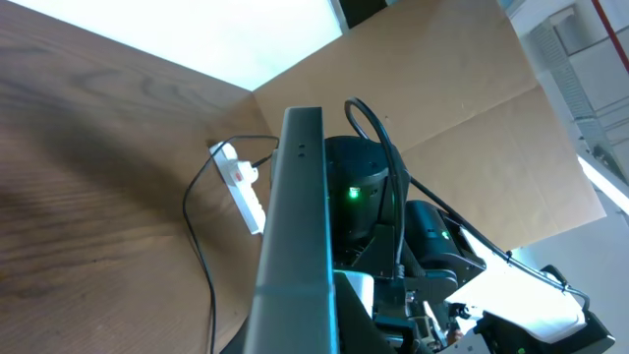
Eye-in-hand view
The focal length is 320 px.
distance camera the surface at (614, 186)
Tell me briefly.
It's about 2621 mm away.
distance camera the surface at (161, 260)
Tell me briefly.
It's about 430 mm away.
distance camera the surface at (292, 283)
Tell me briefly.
It's about 69 mm away.
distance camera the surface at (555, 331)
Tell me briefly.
It's about 339 mm away.
